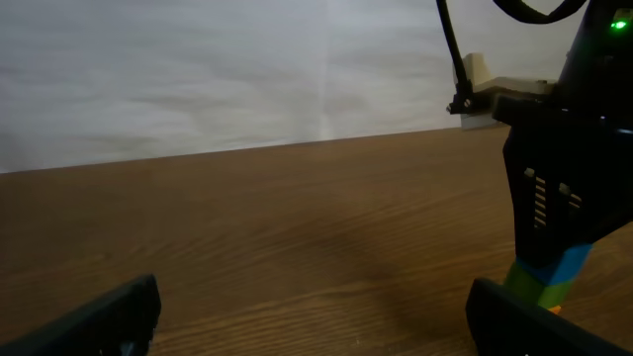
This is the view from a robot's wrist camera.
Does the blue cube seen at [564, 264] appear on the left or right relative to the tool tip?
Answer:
I'm going with right.
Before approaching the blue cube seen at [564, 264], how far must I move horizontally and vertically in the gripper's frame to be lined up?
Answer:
Move the gripper 6 in right and 2 in down.
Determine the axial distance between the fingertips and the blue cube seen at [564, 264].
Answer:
About 3 in.
